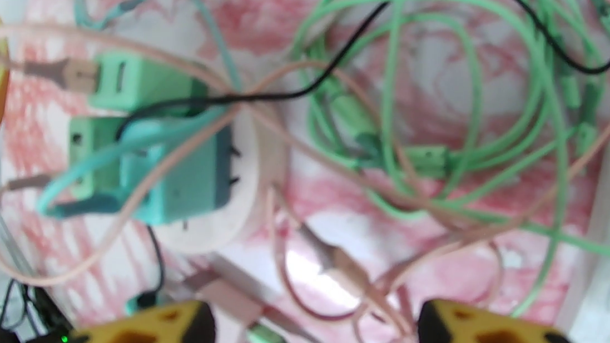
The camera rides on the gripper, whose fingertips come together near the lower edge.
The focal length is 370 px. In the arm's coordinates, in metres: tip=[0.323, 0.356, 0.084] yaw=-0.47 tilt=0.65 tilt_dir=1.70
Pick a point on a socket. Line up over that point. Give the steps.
Socket: at (256, 200)
Spot straight below the gripper: (392, 254)
Error right in the picture ≈ -0.059 m
Error up in the picture ≈ 0.026 m
Picture right, in the arm's axes = (cos(yaw), sin(yaw)) = (cos(-0.47), sin(-0.47)) = (0.892, -0.453)
Picture up, in the arm's axes = (-sin(yaw), cos(yaw)) = (0.453, 0.892)
Move = error right × picture right + error up × picture up = -0.059 × (0.892, -0.453) + 0.026 × (0.453, 0.892) = (-0.041, 0.050) m
Target = tip + move = (0.323, 0.356) + (-0.041, 0.050) = (0.282, 0.406) m
Length of the move = √((-0.041)² + 0.050²) = 0.065 m
Already lined up (within 0.02 m)? 0.065 ≥ 0.02, so no
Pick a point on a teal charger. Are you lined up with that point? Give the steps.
Teal charger: at (188, 183)
Spot straight below the gripper: (392, 254)
Error right in the picture ≈ -0.070 m
Error up in the picture ≈ 0.035 m
Picture right, in the arm's axes = (cos(yaw), sin(yaw)) = (cos(-0.47), sin(-0.47)) = (0.892, -0.453)
Picture up, in the arm's axes = (-sin(yaw), cos(yaw)) = (0.453, 0.892)
Move = error right × picture right + error up × picture up = -0.070 × (0.892, -0.453) + 0.035 × (0.453, 0.892) = (-0.047, 0.063) m
Target = tip + move = (0.323, 0.356) + (-0.047, 0.063) = (0.276, 0.419) m
Length of the move = √((-0.047)² + 0.063²) = 0.079 m
Lined up (within 0.02 m)? 0.079 ≥ 0.02, so no
